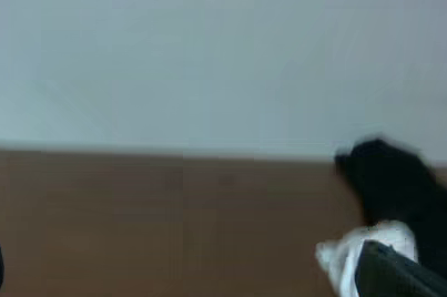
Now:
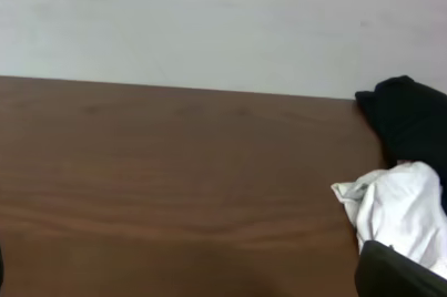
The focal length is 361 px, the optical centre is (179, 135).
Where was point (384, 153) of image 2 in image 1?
[365, 214]
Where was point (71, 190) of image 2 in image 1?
[62, 265]
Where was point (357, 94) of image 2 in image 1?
[336, 157]
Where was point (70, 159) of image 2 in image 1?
[61, 232]
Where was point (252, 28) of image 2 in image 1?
[234, 97]
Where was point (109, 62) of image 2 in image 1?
[100, 132]
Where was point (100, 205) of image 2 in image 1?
[90, 280]
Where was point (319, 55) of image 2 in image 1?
[298, 121]
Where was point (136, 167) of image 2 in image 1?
[126, 239]
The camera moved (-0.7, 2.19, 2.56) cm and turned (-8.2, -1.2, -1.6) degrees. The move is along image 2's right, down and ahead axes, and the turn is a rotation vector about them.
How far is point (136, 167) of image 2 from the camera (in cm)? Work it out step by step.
Same point in image 1: (126, 239)
Lens distortion: small
Without the rotation = (126, 239) rotated by (8.2, 1.2, 1.6) degrees = (133, 183)
Disparity in y = 183 - 167 = 16 px
Pixels from centre = 183 - 135 = 48 px
Depth = (focal length · move down - pixels from centre · move ahead) / disparity = (361 · 2.19 - 48 · 2.56) / 16 = (790.59 - 122.88) / 16 = 667.71 / 16 = 41.7 cm
